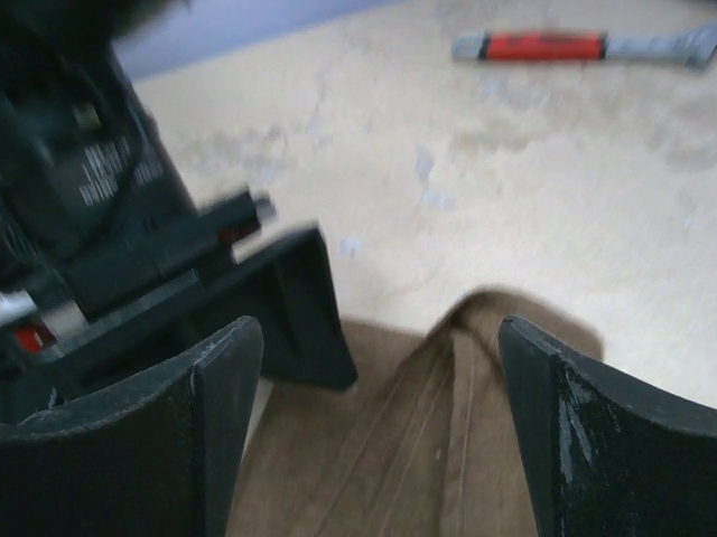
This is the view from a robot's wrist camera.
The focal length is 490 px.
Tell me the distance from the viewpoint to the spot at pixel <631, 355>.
It's roughly 23.9 centimetres from the lens.
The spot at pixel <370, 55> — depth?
It's 48.5 centimetres away.
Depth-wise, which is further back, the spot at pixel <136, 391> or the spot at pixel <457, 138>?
The spot at pixel <457, 138> sits farther back.
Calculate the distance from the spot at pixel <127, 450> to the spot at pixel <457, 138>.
That's roughly 34.9 centimetres.
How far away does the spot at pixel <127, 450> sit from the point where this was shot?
The depth is 7.4 centimetres.
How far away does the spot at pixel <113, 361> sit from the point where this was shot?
Estimated at 14.9 centimetres.
